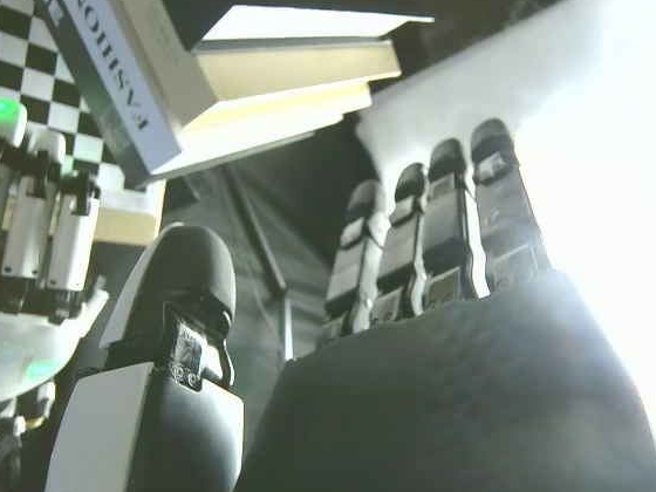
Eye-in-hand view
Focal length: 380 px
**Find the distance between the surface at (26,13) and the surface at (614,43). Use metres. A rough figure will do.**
About 0.72 metres

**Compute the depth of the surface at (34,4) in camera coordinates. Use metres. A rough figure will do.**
About 0.22 metres

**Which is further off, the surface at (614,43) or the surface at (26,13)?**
The surface at (614,43)

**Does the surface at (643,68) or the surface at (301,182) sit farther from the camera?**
The surface at (301,182)

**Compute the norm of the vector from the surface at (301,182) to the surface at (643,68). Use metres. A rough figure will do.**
About 0.74 metres

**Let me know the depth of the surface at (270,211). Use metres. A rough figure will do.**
About 0.99 metres

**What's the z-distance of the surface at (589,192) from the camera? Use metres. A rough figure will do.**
About 0.67 metres

